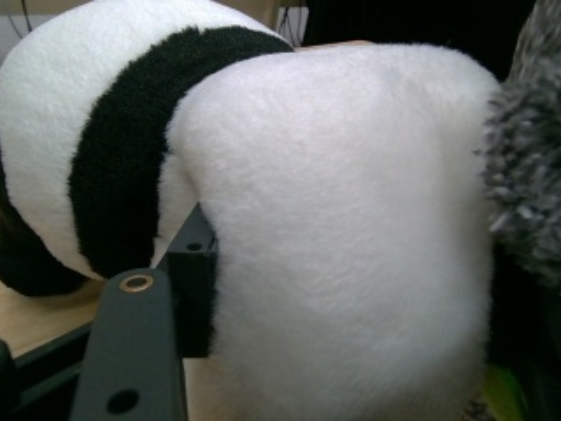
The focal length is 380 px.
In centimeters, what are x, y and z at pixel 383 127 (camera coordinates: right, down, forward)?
(1.9, -1.6, 7.1)

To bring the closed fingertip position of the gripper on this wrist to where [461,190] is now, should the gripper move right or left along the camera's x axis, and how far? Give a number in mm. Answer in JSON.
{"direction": "right", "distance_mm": 20}

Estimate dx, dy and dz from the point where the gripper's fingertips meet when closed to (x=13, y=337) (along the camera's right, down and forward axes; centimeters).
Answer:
(-13.9, 5.2, 6.9)

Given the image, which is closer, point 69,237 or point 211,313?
point 211,313

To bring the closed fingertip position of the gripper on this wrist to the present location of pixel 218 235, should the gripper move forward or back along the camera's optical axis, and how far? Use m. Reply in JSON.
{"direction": "back", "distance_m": 0.038}

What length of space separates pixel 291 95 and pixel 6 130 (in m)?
0.078

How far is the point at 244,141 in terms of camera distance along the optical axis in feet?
0.243

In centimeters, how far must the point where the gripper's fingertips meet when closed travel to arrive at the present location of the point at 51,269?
13.0

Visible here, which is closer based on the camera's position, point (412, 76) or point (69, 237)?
point (412, 76)

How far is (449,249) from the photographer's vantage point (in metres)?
0.068

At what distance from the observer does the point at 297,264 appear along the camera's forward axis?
6.8cm

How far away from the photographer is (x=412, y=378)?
0.067 meters

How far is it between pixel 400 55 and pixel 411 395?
0.066 meters

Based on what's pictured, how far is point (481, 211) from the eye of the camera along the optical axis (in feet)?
0.227

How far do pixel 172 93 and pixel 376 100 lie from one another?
0.050 meters

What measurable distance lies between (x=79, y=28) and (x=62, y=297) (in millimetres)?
150

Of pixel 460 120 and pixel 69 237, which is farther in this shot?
pixel 69 237

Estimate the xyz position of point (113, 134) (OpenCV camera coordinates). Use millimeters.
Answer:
(-41, -19, 95)

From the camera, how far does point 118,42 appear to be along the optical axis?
0.097m

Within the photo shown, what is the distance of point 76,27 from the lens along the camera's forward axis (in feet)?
0.325

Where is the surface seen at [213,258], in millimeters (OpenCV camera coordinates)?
(-13, 9, 73)

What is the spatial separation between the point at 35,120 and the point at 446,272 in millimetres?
103

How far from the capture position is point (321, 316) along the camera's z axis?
6.6cm

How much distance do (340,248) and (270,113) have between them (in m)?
0.029

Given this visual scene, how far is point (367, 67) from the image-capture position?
76mm
